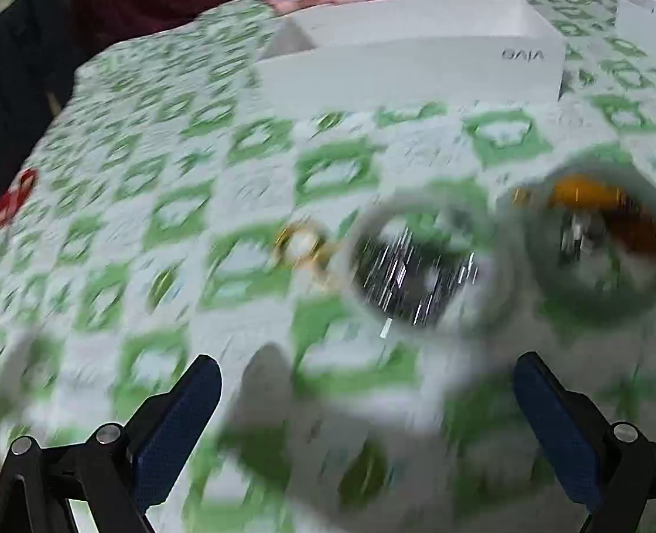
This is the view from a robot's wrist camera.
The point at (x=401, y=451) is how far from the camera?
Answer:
Around 106 millimeters.
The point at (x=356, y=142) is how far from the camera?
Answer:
Around 197 millimeters.
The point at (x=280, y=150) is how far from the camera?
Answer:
Around 209 millimeters.
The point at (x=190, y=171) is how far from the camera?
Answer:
Around 219 millimeters.
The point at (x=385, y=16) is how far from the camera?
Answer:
Around 222 millimeters.
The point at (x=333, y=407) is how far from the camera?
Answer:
Around 120 millimeters.
